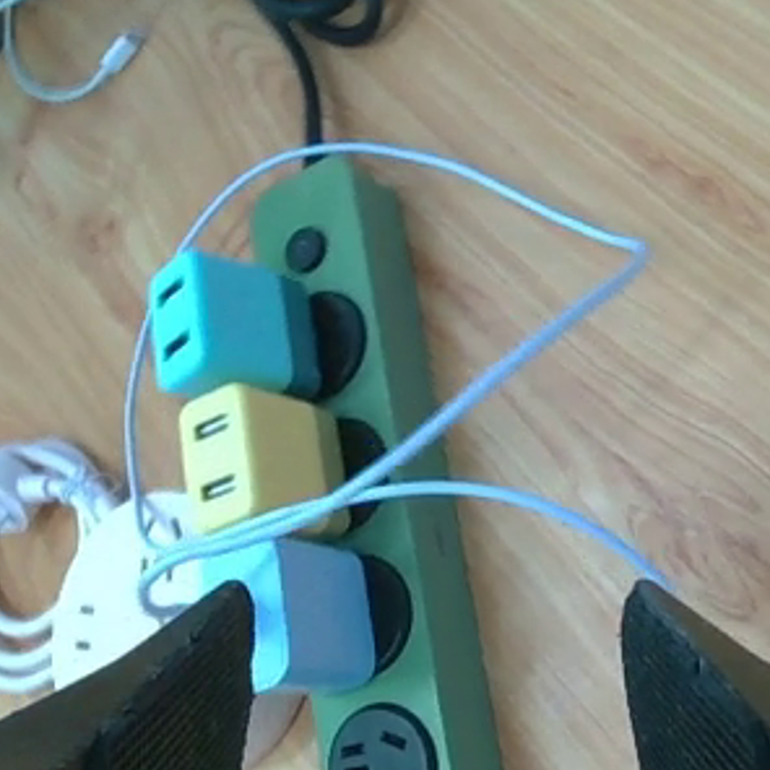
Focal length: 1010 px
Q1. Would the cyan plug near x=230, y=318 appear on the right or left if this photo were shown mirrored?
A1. right

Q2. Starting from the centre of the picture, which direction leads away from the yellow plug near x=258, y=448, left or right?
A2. right

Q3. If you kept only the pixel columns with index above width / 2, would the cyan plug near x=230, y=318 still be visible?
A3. no

